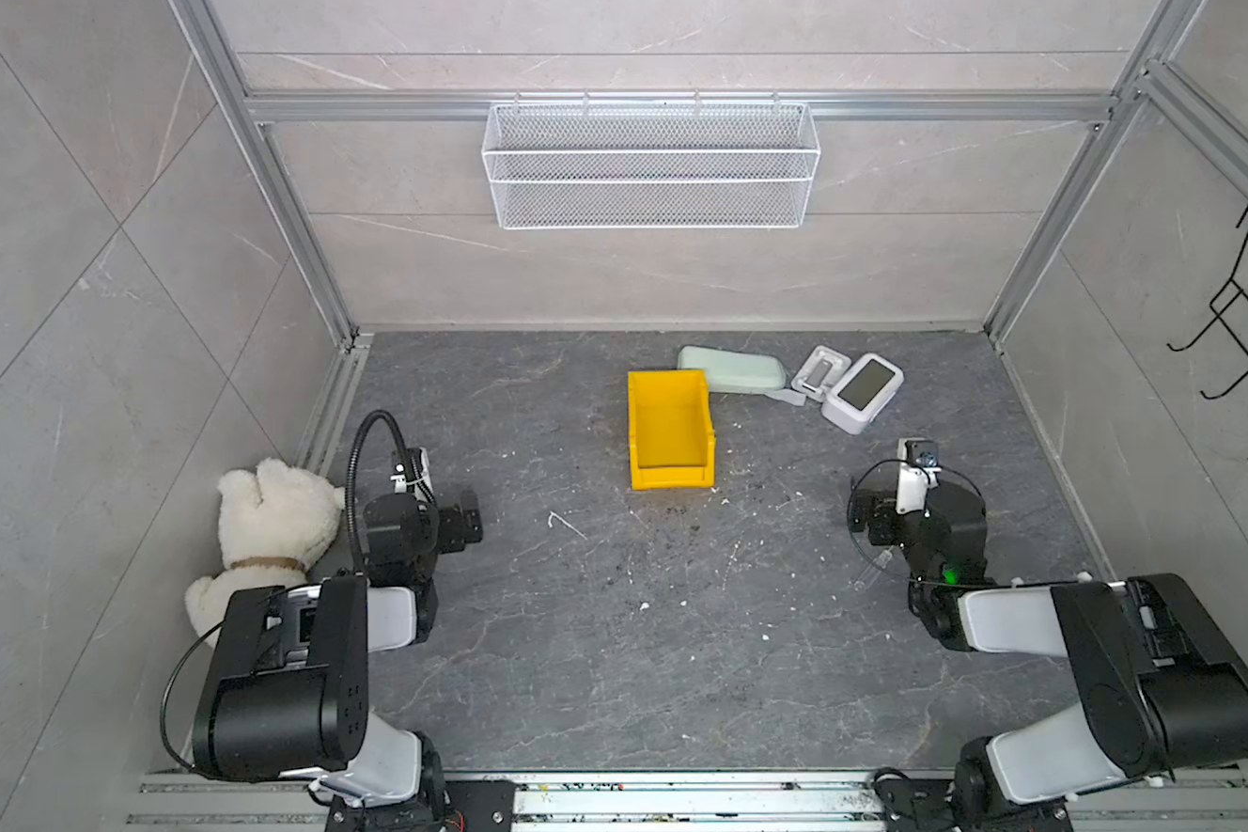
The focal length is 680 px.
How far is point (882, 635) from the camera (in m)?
0.883
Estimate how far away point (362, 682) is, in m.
0.498
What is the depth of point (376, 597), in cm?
60.5
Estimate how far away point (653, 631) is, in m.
0.889
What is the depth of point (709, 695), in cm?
83.7
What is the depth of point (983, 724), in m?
0.819
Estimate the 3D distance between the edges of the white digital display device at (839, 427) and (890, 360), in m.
0.156
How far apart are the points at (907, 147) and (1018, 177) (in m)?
0.188
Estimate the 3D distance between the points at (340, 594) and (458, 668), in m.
0.411
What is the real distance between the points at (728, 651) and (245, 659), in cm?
57.5
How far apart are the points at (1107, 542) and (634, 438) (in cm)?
71.9
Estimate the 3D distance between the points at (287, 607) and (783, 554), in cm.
64.5
